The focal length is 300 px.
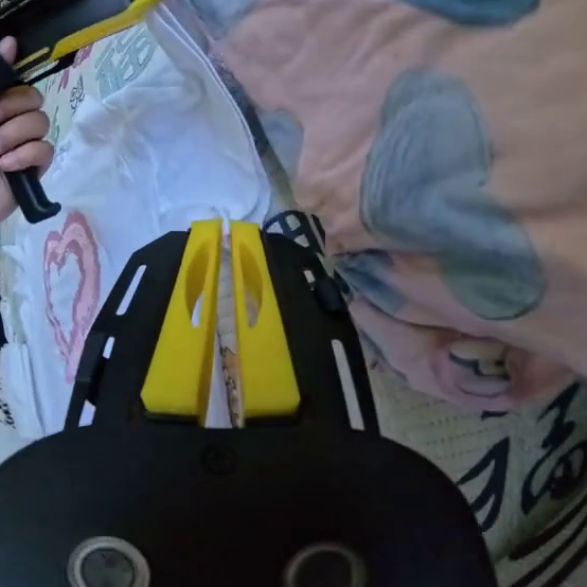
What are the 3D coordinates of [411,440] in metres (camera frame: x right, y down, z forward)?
(0.083, 0.100, 0.190)

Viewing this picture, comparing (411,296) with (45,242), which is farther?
(45,242)

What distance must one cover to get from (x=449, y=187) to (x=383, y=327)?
8.2 centimetres

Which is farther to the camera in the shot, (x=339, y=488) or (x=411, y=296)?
(x=411, y=296)

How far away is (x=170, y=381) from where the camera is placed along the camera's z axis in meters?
0.064

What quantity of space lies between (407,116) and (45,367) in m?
0.743

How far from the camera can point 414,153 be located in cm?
8.7

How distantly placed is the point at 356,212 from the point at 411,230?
0.028 metres

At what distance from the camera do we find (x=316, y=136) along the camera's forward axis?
0.125 meters

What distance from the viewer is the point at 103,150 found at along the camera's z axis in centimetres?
29.5

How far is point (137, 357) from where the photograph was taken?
66 millimetres

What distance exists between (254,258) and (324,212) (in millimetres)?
57

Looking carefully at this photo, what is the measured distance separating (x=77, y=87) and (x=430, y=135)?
56.5cm

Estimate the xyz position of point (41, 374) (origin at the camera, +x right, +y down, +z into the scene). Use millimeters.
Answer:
(-556, 222, 520)

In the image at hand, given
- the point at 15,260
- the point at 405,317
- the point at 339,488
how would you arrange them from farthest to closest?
the point at 15,260 → the point at 405,317 → the point at 339,488

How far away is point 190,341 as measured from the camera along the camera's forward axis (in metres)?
0.072

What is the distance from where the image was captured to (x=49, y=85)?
0.417m

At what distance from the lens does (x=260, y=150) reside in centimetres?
20.3

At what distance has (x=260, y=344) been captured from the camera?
76 mm

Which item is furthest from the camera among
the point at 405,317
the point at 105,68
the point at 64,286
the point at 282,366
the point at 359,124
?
the point at 64,286

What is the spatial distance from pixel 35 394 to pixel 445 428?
2.721 ft

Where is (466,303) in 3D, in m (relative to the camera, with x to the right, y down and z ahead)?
(0.058, 0.005, 0.094)
